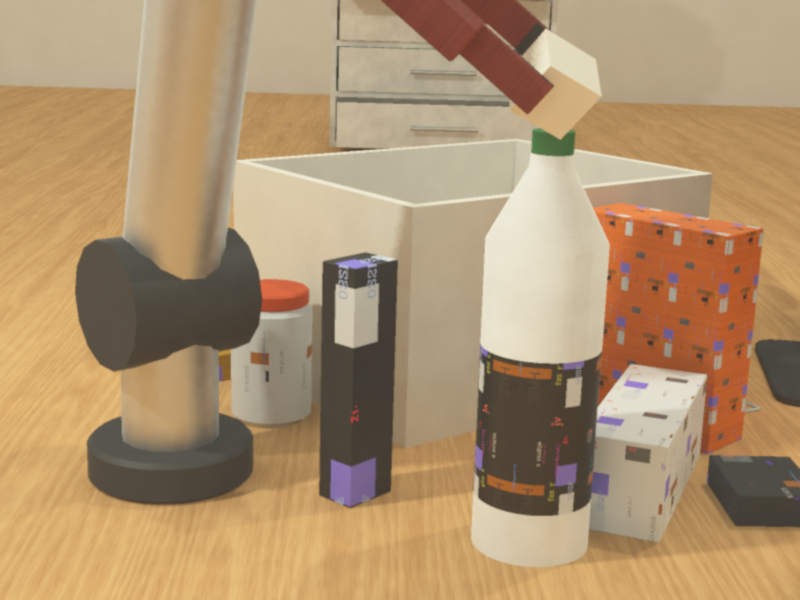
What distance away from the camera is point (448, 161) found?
147.2 centimetres

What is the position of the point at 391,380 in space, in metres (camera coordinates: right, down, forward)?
(-0.007, 0.065, 1.011)

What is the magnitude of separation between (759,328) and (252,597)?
906 millimetres

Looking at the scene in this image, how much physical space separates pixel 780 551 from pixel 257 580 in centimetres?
39.3

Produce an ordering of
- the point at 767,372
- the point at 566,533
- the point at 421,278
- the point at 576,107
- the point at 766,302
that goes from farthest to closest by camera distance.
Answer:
1. the point at 766,302
2. the point at 767,372
3. the point at 421,278
4. the point at 566,533
5. the point at 576,107

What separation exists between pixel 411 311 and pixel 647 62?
133.67 inches

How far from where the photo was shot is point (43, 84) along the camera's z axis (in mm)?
4264

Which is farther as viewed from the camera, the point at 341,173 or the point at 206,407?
the point at 341,173

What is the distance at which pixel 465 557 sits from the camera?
0.926 metres

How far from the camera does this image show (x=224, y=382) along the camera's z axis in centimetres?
129.8

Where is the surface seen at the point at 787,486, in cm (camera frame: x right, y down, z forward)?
(30.9, 14.9, 100.6)

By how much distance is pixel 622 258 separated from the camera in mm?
1172

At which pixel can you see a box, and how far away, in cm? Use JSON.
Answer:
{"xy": [757, 489], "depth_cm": 99.8}

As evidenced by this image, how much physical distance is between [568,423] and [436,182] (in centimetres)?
62.4

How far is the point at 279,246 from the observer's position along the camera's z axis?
1.257 m

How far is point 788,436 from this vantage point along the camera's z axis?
1.193m

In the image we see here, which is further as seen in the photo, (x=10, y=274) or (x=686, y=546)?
(x=10, y=274)

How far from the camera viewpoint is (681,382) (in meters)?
1.091
